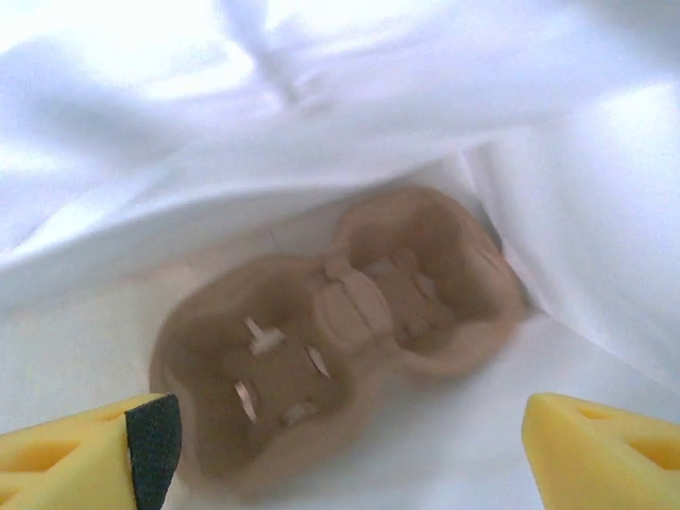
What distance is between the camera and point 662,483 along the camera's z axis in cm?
5.5

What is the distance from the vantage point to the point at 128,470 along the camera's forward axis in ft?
0.241

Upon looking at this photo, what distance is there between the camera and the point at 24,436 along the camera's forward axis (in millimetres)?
71

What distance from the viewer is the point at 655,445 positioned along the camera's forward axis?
0.224 ft

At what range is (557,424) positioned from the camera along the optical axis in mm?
78

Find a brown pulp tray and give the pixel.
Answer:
(340, 324)

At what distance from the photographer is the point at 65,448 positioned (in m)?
0.070

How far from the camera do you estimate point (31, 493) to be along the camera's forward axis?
0.181 ft

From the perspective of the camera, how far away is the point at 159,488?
8.5 cm
